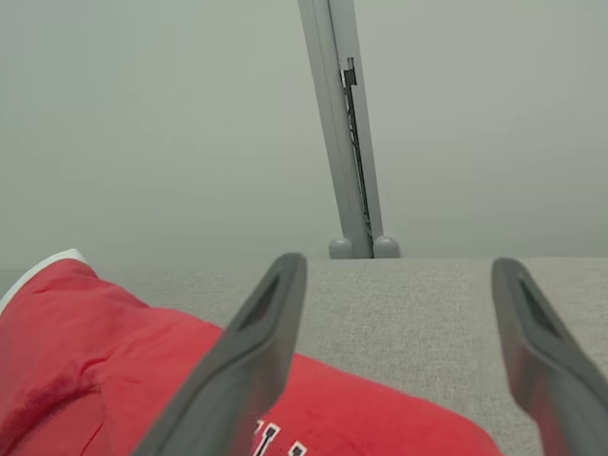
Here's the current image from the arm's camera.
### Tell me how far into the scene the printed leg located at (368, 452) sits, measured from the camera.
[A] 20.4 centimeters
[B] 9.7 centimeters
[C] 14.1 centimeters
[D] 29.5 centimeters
[C] 14.1 centimeters

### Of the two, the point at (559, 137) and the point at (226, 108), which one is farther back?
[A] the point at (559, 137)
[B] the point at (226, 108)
[B] the point at (226, 108)

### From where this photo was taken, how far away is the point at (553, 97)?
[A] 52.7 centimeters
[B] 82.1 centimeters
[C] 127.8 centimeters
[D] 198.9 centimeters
[A] 52.7 centimeters

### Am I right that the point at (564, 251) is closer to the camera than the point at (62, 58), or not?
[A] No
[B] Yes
[B] Yes

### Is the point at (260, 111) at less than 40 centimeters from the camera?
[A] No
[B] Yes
[A] No

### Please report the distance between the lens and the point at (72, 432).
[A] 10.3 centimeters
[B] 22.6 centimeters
[B] 22.6 centimeters

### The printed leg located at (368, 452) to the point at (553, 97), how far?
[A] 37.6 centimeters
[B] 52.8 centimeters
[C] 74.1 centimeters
[B] 52.8 centimeters

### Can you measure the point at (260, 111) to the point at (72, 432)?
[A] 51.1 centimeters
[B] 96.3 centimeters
[A] 51.1 centimeters

